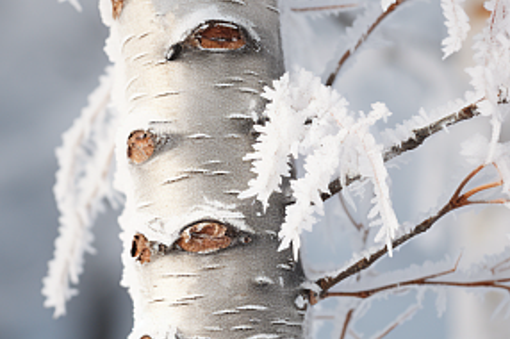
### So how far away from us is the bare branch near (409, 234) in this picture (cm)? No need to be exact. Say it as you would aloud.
fifty centimetres

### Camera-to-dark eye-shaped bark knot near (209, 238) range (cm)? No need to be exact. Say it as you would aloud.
forty-nine centimetres

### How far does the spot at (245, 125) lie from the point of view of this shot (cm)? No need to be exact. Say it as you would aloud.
fifty centimetres

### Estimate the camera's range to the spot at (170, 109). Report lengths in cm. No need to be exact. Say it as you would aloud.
fifty centimetres

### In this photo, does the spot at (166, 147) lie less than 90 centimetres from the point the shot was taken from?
yes

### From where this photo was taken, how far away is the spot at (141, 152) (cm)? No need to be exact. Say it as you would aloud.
fifty-one centimetres

